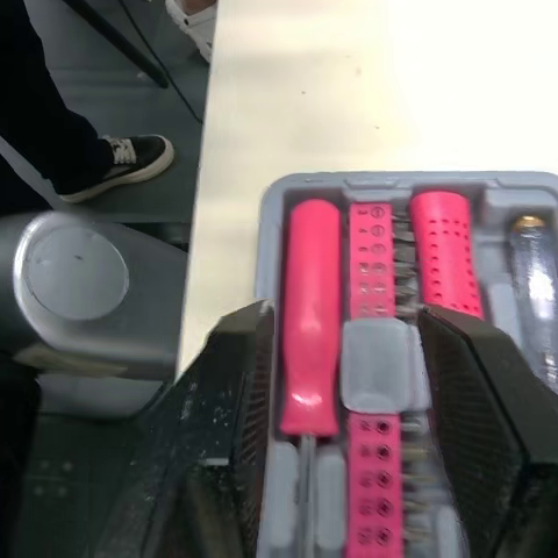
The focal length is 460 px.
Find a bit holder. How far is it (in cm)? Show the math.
Position in the image: (373, 359)
Opposite edges: (381, 317), (386, 413)
Span in pixels = sqrt((386 - 381)^2 + (413 - 317)^2) = 96 px
True span ≈ 3.2 cm
Distance from the camera = focal length * true span / span in pixels = 460 * 3.2 / 96 = 15.3 cm
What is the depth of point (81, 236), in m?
0.264
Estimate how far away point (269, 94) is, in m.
0.219
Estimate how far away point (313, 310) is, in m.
0.160
